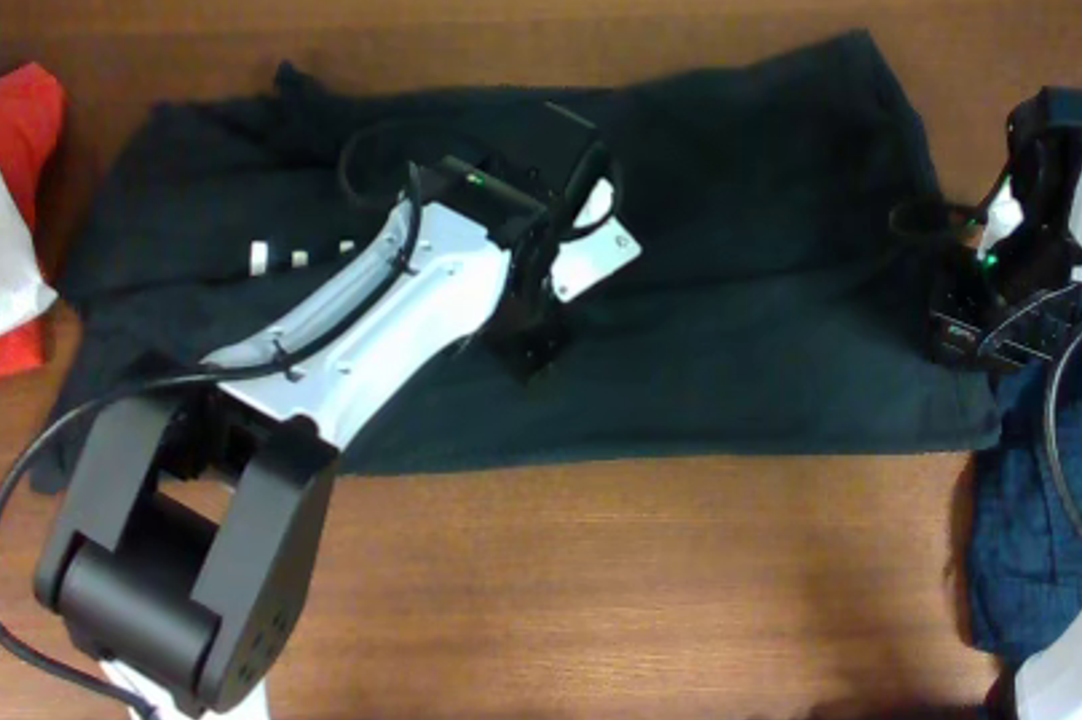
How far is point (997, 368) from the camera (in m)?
0.86
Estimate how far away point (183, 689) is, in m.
0.48
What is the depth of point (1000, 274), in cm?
80.8
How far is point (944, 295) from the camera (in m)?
0.84
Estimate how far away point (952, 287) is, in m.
0.85
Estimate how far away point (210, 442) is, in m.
0.50
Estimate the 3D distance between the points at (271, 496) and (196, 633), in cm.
6.5
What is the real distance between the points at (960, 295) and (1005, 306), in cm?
3.9
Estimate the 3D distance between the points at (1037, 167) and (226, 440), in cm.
48.2
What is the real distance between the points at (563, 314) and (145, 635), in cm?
38.5
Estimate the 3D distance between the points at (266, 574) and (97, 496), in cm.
7.6
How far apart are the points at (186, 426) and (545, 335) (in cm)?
33.3
